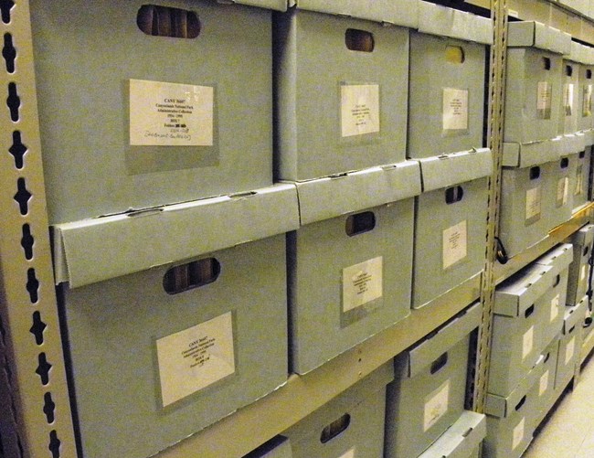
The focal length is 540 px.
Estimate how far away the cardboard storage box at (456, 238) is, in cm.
100.7
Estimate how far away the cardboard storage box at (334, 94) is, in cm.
70.5
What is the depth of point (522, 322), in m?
1.334
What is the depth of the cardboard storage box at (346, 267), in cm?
77.1
